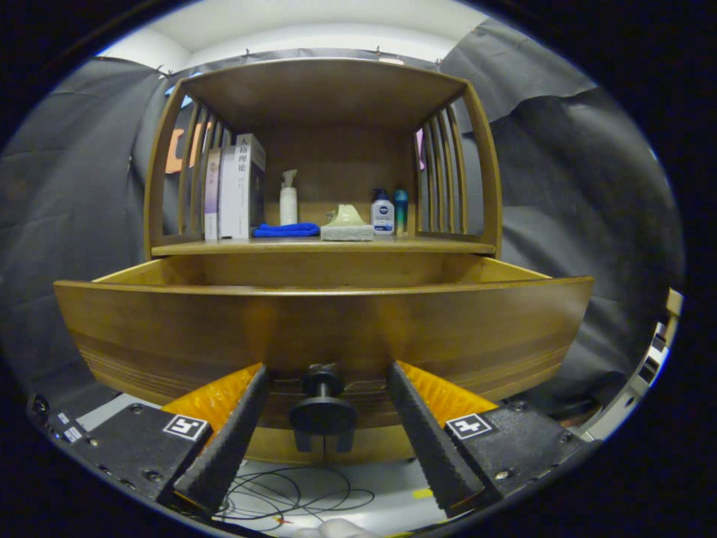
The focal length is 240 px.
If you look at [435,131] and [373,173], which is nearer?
[435,131]

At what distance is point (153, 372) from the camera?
125mm

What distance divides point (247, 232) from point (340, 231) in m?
0.246

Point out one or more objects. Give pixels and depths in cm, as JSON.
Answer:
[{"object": "wooden countertop", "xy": [460, 244], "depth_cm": 34.4}, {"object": "folded blue cloth", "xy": [285, 230], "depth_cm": 48.4}, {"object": "white spray bottle", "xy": [288, 199], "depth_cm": 56.4}, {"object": "wooden drawer", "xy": [325, 322], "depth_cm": 13.6}, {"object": "dark round knob", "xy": [323, 407], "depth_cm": 10.1}, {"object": "tissue box", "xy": [346, 226], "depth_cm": 31.4}]

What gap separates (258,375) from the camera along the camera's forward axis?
11.9 centimetres

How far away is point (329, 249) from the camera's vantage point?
0.990 feet

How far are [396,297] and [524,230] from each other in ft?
3.037

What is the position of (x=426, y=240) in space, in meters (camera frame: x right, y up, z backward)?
(0.117, 0.057, -0.403)

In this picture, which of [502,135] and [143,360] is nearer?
[143,360]

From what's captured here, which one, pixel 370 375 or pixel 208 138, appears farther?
pixel 208 138

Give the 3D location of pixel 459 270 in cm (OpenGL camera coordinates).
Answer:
(17.5, -0.2, -38.8)

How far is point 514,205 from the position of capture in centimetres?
81.1

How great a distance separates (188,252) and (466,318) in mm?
337

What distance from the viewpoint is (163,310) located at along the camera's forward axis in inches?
4.66

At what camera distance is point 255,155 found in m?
0.456

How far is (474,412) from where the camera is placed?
0.078 metres

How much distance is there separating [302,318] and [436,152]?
54.0 centimetres

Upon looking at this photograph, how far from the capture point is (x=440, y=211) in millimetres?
513
